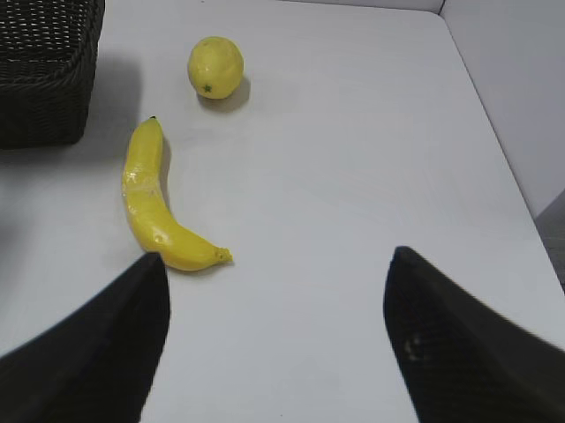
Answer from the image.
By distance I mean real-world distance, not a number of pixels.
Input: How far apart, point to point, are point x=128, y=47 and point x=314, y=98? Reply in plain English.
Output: Taking depth into account, point x=128, y=47 and point x=314, y=98 are 250 mm apart.
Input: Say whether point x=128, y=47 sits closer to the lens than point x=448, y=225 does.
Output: No.
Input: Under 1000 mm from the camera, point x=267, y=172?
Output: Yes.
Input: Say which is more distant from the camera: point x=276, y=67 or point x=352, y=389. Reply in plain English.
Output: From the camera's viewpoint, the farther of point x=276, y=67 and point x=352, y=389 is point x=276, y=67.
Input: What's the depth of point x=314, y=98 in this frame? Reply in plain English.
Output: The picture puts point x=314, y=98 at a depth of 519 mm.
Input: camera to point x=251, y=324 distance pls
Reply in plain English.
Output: Looking through the camera, point x=251, y=324 is about 343 mm away.
